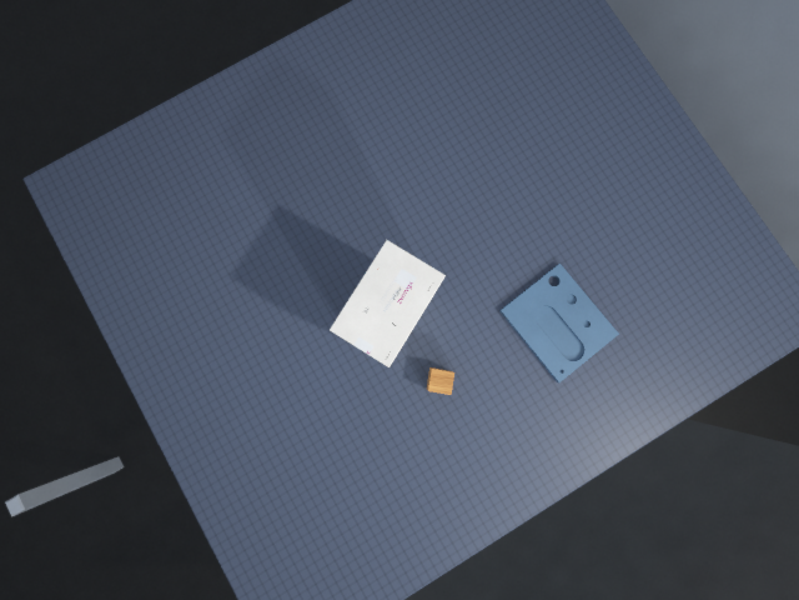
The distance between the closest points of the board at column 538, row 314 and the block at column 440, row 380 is 117 millimetres.
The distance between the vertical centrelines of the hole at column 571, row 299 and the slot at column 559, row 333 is 56 millimetres.
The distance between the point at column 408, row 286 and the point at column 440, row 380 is 188 millimetres.
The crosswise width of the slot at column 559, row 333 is 36 millimetres.
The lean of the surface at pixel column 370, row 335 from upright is 90 deg.
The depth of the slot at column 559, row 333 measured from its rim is 6 millimetres.
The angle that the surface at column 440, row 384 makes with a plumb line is 90 deg.
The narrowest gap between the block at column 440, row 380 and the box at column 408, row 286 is 53 millimetres.
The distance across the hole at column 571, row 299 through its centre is 16 millimetres.
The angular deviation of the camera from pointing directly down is 7 deg.
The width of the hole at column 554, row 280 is 18 millimetres.
